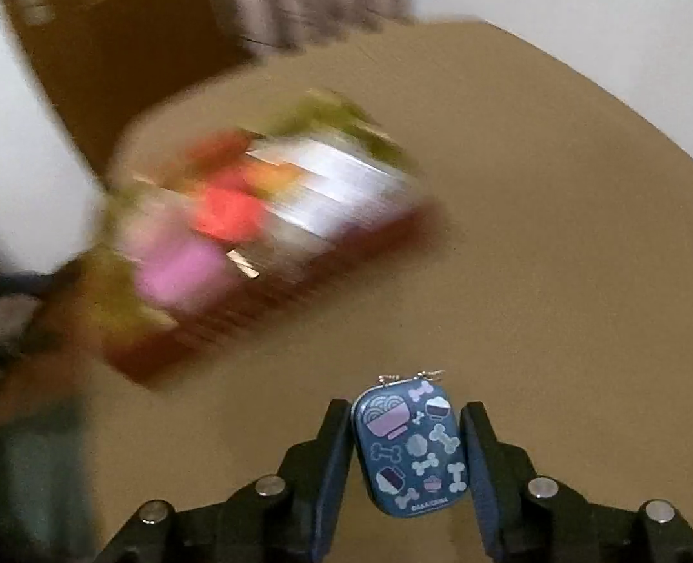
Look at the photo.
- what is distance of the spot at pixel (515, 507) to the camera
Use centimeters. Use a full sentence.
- The range from the camera to the spot at pixel (515, 507) is 6.6 centimetres.
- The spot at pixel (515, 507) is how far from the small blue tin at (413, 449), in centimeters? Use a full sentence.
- The segment joining the small blue tin at (413, 449) and the spot at pixel (515, 507) has a length of 4.2 centimetres.
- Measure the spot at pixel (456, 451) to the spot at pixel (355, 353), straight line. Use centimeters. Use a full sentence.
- From the spot at pixel (456, 451) to the spot at pixel (355, 353) it is 12.9 centimetres.
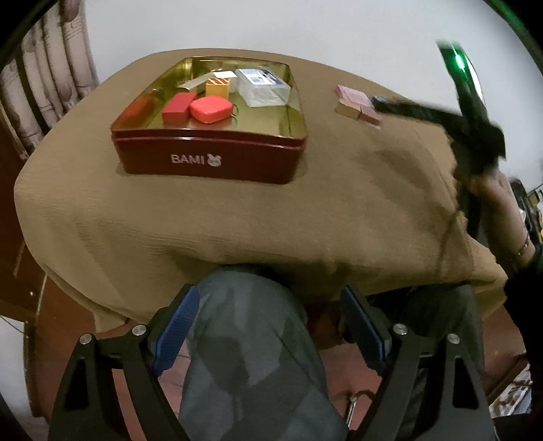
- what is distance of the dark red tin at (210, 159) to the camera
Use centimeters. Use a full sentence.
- The range from the camera to the dark red tin at (210, 159) is 16.3 centimetres.
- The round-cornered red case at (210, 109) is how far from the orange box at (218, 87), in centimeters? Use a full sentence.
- The segment joining the orange box at (218, 87) and the round-cornered red case at (210, 109) has a length of 4.8 centimetres.
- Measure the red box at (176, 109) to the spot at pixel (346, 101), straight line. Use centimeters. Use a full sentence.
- From the red box at (176, 109) to the spot at pixel (346, 101) it is 25.7 centimetres.
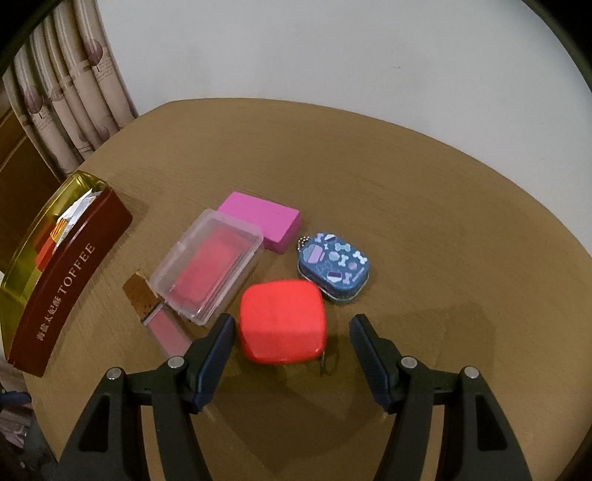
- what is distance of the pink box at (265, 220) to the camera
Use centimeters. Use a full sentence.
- The range from the camera to the pink box at (265, 220) is 16.1 centimetres.
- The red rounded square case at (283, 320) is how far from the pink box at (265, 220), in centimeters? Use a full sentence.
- The segment joining the pink box at (265, 220) and the red rounded square case at (283, 320) has a length of 7.5 centimetres.
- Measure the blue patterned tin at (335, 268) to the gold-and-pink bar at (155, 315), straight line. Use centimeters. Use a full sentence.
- From the blue patterned tin at (335, 268) to the gold-and-pink bar at (155, 315) it is 11.9 centimetres.
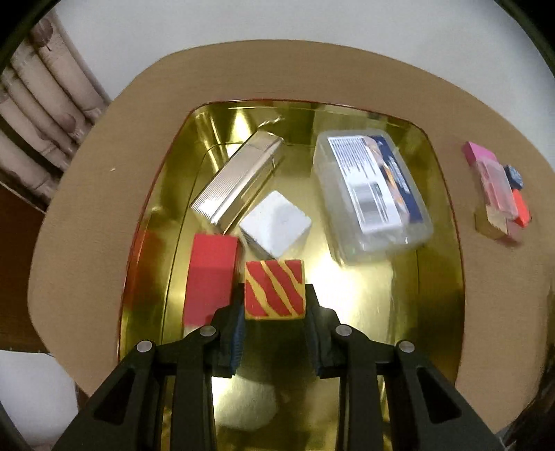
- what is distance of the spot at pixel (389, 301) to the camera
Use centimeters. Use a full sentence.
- The range from the camera to the spot at pixel (389, 301) is 12.4 centimetres.
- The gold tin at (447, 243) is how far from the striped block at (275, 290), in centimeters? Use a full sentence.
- The segment joining the striped block at (275, 290) and the gold tin at (447, 243) has a length of 11.5 centimetres.
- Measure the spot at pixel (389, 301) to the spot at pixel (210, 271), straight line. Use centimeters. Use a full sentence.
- From the spot at pixel (389, 301) to the spot at pixel (210, 271) it is 11.5 centimetres.
